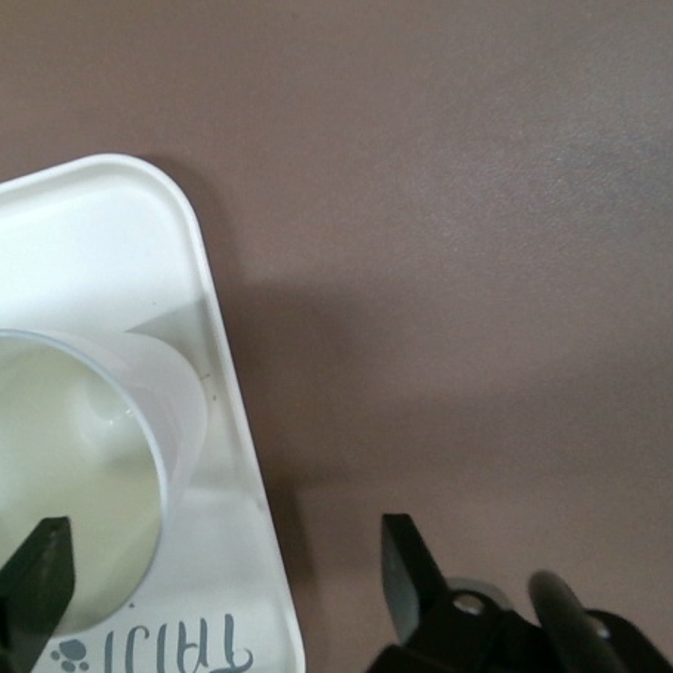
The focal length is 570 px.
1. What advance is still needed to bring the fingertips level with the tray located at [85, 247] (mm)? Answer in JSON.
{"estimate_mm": 59}
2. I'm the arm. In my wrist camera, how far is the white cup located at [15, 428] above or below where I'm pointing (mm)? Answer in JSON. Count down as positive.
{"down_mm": -19}
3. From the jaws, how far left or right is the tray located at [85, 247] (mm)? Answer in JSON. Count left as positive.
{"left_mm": 55}
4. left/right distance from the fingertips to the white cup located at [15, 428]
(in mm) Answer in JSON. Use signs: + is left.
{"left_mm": 74}
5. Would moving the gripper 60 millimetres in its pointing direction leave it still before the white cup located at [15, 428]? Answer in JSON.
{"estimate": false}
